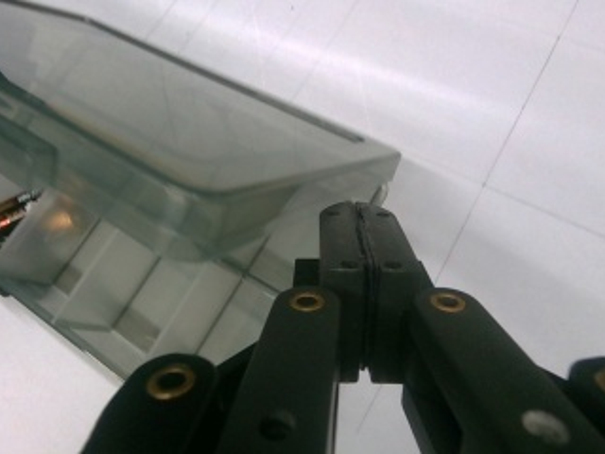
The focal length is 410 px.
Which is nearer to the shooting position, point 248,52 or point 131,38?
point 248,52

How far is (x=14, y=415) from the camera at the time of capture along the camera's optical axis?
0.217m

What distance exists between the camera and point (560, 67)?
221 mm

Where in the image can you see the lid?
(205,133)

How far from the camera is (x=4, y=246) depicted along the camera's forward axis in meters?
0.201

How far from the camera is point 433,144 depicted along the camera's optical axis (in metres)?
0.221

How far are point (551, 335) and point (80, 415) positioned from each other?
233mm

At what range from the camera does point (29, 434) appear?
21.3 centimetres

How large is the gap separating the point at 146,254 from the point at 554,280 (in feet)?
0.667

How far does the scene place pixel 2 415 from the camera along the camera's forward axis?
0.218m

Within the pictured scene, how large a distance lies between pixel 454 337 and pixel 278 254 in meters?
0.155

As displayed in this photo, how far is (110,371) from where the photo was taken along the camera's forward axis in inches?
8.47

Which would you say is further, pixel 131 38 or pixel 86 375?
pixel 131 38

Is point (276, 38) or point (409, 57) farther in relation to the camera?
point (276, 38)

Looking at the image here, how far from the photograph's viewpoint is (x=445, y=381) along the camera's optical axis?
0.060 meters

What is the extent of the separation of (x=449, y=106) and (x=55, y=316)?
0.730ft

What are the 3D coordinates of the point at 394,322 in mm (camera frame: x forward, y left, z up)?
(82, -19, -19)

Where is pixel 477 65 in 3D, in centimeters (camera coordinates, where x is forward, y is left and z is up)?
(23.0, -10.0, 9.3)
